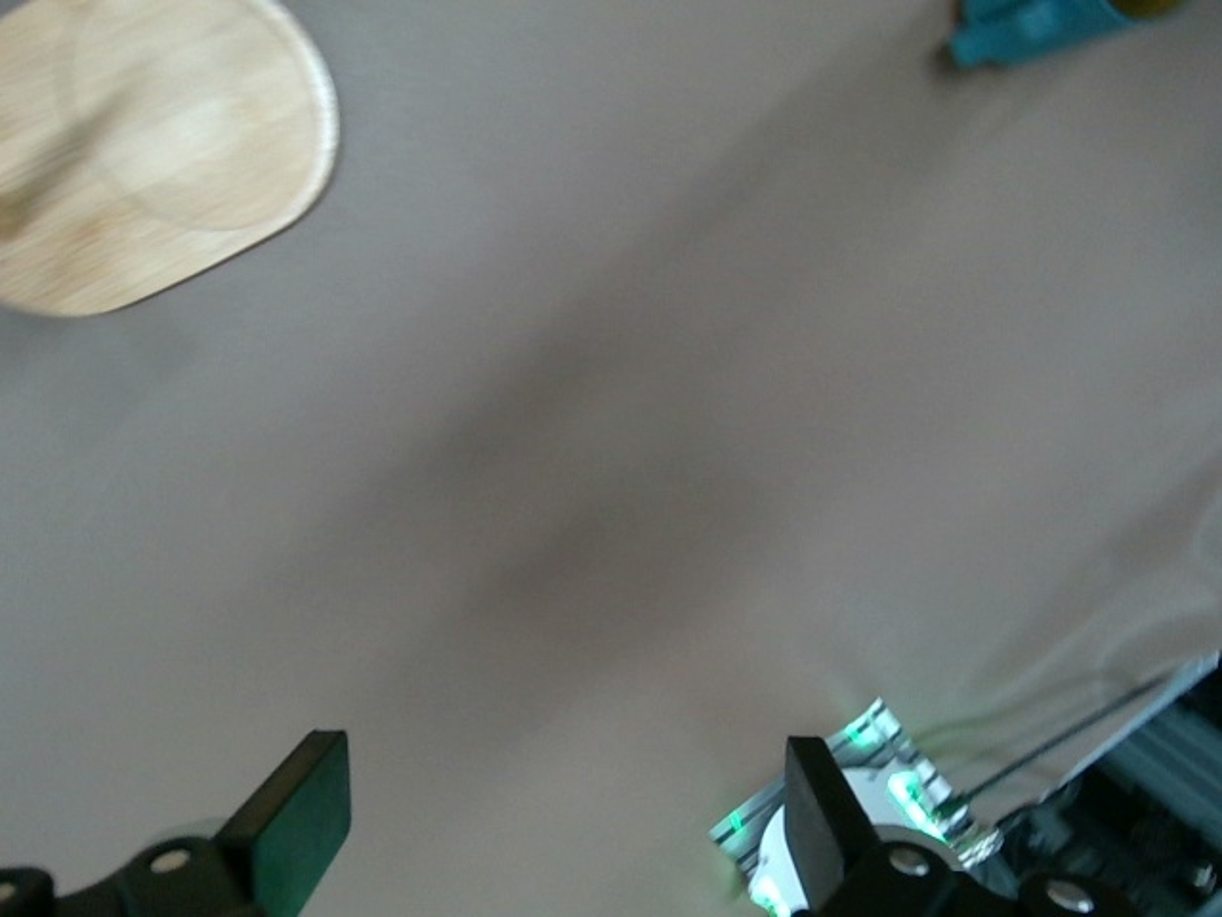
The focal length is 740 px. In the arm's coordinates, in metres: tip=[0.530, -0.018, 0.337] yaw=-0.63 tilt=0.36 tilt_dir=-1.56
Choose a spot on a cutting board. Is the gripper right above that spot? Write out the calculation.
Cutting board: pixel (172, 125)
Where the gripper would land: (479, 377)
Offset right in the picture ≈ -0.146 m
Offset up in the picture ≈ 0.149 m
Picture right, in the arm's axes = (cos(yaw), sin(yaw)) = (cos(-0.63), sin(-0.63)) = (0.808, -0.589)
Picture up, in the arm's axes = (-sin(yaw), cos(yaw)) = (0.589, 0.808)
Move = offset right × picture right + offset up × picture up = -0.146 × (0.808, -0.589) + 0.149 × (0.589, 0.808) = (-0.030, 0.206) m
New position = tip + move = (0.530, -0.018) + (-0.030, 0.206) = (0.500, 0.188) m
Length of the move = √((-0.030)² + 0.206²) = 0.208 m
Lined up (within 0.02 m)? 0.208 ≥ 0.02, so no
